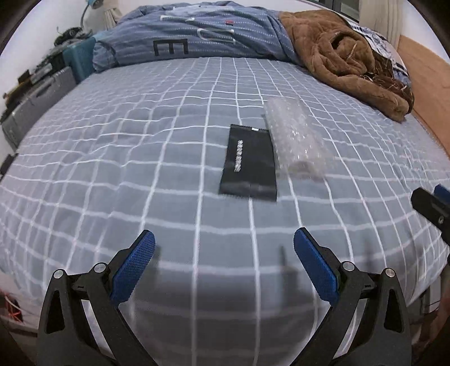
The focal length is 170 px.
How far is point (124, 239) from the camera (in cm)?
13.0
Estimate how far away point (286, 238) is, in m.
0.142
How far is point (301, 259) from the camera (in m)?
0.098
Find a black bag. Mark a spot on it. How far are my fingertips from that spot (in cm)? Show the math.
Where the fingertips would meet: pixel (223, 230), depth: about 13.1 cm
Black bag: pixel (249, 169), depth: about 19.0 cm
Forward = object depth - fingertip depth = 19.0 - 13.1 = 5.9 cm
Right of the fingertips: about 2.9 cm
Down from the fingertips: about -5.2 cm
Total distance = sqrt(forward^2 + right^2 + down^2) = sqrt(5.9^2 + 2.9^2 + (-5.2)^2) = 8.4 cm
